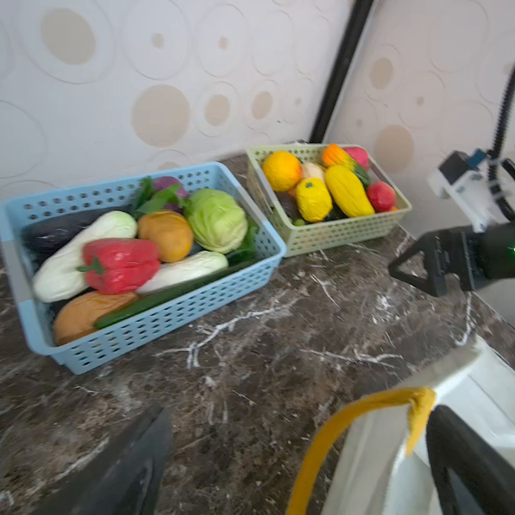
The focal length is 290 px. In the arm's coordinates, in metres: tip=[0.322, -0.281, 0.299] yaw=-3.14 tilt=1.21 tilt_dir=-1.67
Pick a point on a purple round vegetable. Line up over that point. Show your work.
Purple round vegetable: pixel (162, 185)
Where the gripper would land: (220, 498)
Gap right in the image: about -0.146 m
Gap up in the image: about 0.328 m
Image right, in the arm's axes = (cos(yaw), sin(yaw)) = (cos(-3.14), sin(-3.14)) = (-1.000, -0.002)
Image up, in the arm's axes = (-sin(yaw), cos(yaw)) = (0.002, -1.000)
Move = gap right * image right + gap up * image up = -0.146 * (-1.000, -0.002) + 0.328 * (0.002, -1.000) = (0.147, -0.328) m
Goal = tip + move = (0.322, -0.281) + (0.147, -0.328) = (0.469, -0.609) m
Distance to move = sqrt(0.147^2 + (-0.328)^2) = 0.359 m
Already lined up (within 0.02 m)? 0.359 >= 0.02, so no
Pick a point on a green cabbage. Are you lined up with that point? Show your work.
Green cabbage: pixel (216, 217)
Where the gripper would land: (220, 498)
Gap right in the image: about -0.063 m
Gap up in the image: about 0.291 m
Image right, in the arm's axes = (cos(yaw), sin(yaw)) = (cos(-3.14), sin(-3.14)) = (-1.000, -0.002)
Image up, in the arm's axes = (-sin(yaw), cos(yaw)) = (0.002, -1.000)
Move = gap right * image right + gap up * image up = -0.063 * (-1.000, -0.002) + 0.291 * (0.002, -1.000) = (0.064, -0.291) m
Goal = tip + move = (0.322, -0.281) + (0.064, -0.291) = (0.386, -0.572) m
Distance to move = sqrt(0.064^2 + (-0.291)^2) = 0.298 m
Lined up (within 0.02 m)? 0.298 >= 0.02, so no
